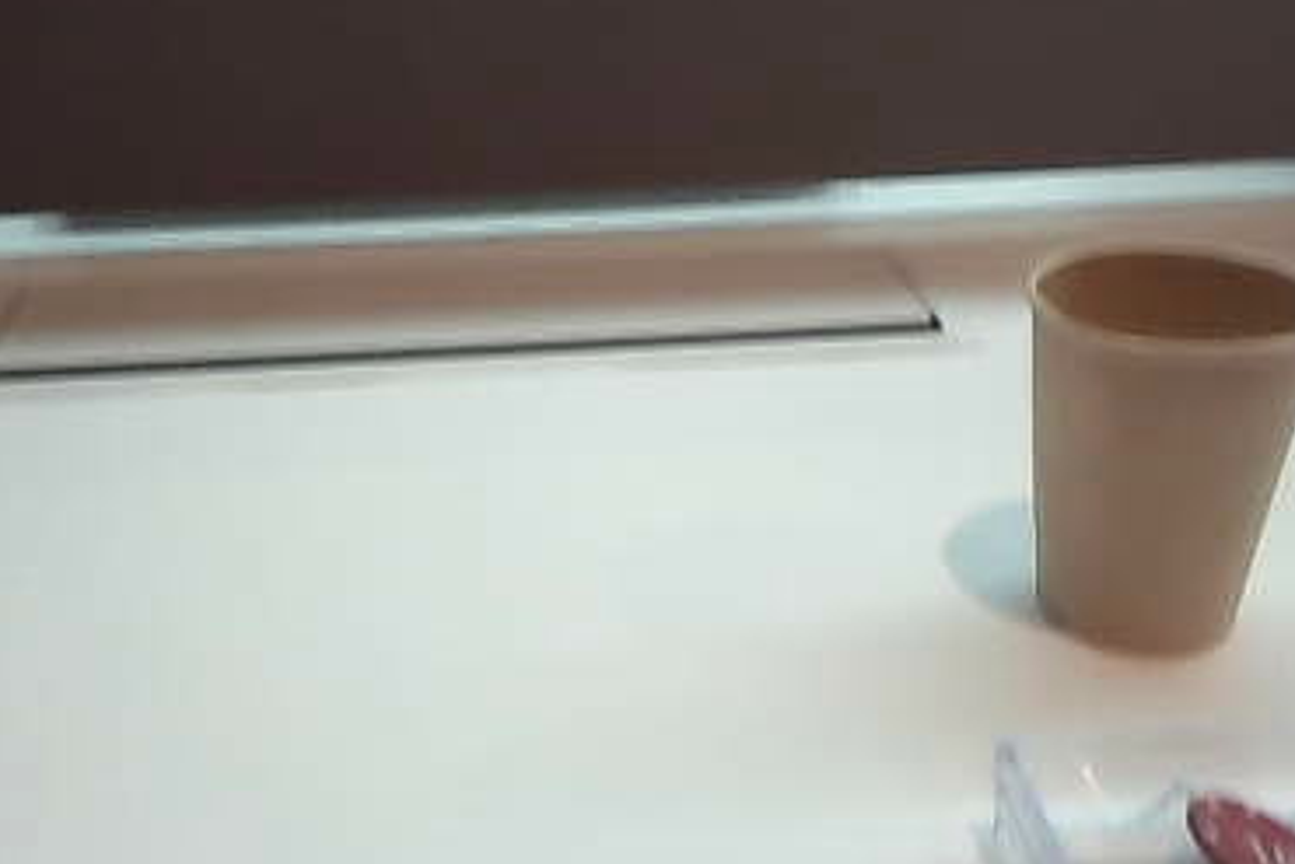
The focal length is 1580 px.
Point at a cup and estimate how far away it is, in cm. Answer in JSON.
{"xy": [1153, 540], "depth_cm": 40.2}
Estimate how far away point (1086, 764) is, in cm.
38.0
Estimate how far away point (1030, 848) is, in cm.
35.4
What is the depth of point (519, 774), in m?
0.38
